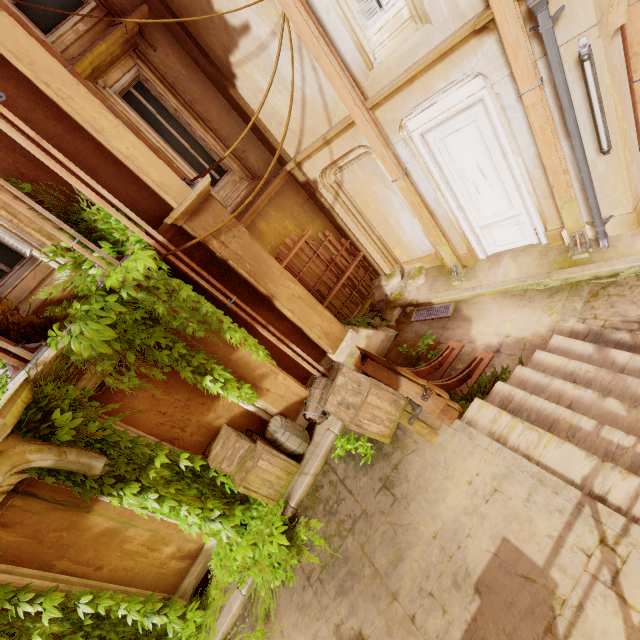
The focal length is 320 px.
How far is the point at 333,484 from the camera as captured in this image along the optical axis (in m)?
5.64

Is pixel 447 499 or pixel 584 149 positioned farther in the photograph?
pixel 584 149

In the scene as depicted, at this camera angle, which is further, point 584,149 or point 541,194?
point 541,194

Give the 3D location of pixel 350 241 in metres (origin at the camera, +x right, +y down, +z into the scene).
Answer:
(0.85, -2.20, 8.96)

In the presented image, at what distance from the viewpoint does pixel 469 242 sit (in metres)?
7.88

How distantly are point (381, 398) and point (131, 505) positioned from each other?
14.2 feet

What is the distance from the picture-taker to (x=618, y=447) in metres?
3.76

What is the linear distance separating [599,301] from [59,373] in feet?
28.7

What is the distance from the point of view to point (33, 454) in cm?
383

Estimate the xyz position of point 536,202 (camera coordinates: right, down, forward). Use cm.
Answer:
(438, -238, 647)

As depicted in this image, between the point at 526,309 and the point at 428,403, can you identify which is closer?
the point at 428,403

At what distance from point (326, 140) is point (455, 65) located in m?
2.65

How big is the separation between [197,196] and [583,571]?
6.64 metres

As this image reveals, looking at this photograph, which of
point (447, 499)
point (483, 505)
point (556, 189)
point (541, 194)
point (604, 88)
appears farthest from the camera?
point (541, 194)

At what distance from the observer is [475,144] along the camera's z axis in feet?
20.1

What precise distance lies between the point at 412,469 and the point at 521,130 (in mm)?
5938

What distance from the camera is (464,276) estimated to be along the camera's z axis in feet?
26.4

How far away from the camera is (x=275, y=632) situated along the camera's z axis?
473 centimetres

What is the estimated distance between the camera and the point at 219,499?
576 centimetres

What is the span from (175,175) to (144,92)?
10.7 feet

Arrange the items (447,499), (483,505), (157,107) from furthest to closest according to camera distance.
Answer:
(157,107) → (447,499) → (483,505)

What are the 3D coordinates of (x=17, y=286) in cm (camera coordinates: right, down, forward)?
(-430, -48, 455)

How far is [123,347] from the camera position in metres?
4.67
